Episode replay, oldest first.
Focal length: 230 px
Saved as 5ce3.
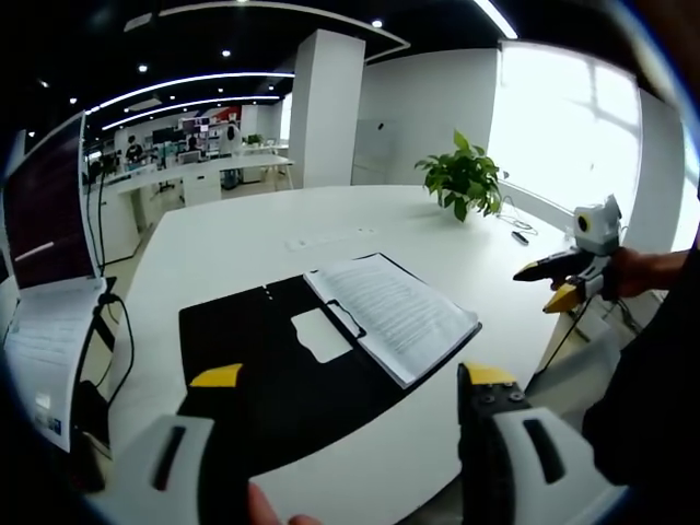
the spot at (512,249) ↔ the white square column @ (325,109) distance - 2.69m
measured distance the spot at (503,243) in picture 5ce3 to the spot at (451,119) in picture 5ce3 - 2.26m
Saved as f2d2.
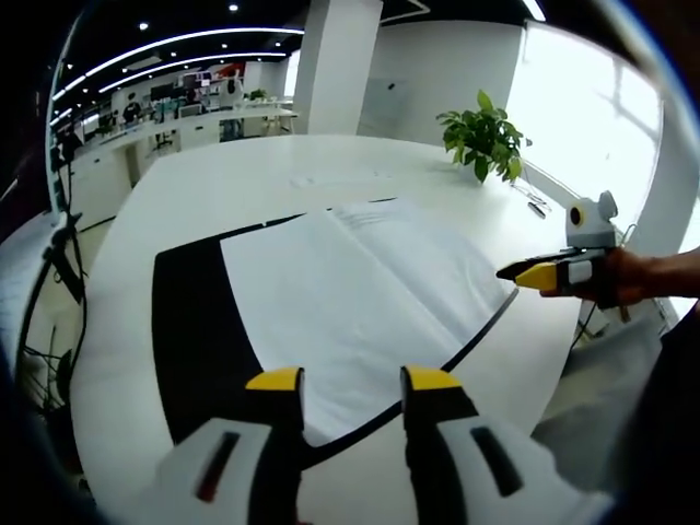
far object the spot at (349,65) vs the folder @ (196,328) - The spot at (349,65)
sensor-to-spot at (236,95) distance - 2.94m
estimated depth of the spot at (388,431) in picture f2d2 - 0.15m
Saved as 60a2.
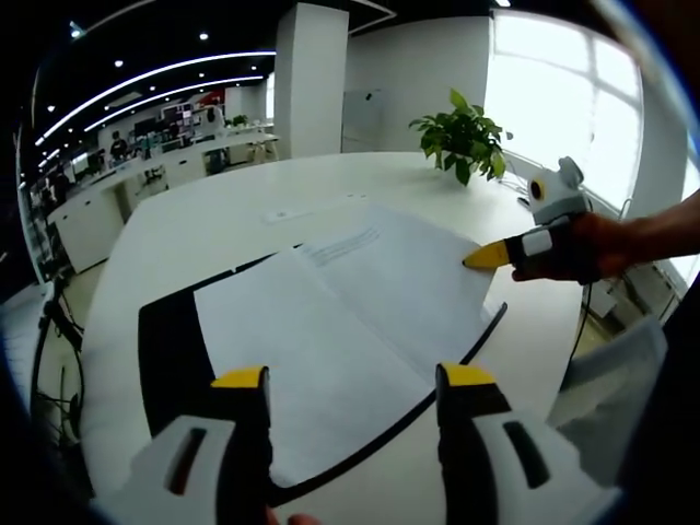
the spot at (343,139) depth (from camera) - 3.43m
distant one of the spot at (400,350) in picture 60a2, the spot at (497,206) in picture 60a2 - The spot at (497,206) in picture 60a2
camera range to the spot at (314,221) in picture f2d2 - 0.36m
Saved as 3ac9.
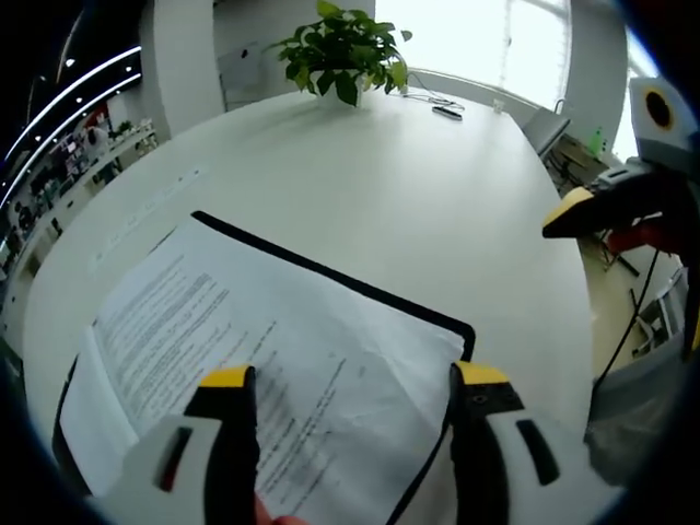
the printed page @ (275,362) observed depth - 0.12m
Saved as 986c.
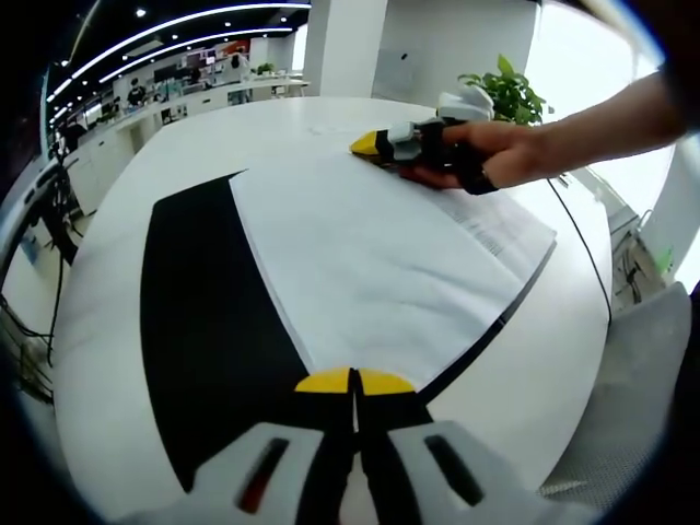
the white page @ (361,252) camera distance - 0.18m
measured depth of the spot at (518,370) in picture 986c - 0.13m
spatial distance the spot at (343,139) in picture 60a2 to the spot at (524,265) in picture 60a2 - 3.84m
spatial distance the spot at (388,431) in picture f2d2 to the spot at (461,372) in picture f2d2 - 0.10m
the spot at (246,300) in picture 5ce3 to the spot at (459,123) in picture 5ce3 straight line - 2.86m
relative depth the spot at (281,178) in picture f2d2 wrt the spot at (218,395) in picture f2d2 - 0.35m
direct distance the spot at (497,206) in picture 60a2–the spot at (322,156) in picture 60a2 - 0.82m
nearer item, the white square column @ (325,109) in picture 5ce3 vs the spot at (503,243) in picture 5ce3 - The spot at (503,243) in picture 5ce3
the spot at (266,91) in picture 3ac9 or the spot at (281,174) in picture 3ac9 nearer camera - The spot at (281,174) in picture 3ac9
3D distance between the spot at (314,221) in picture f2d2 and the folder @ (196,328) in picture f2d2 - 0.24m
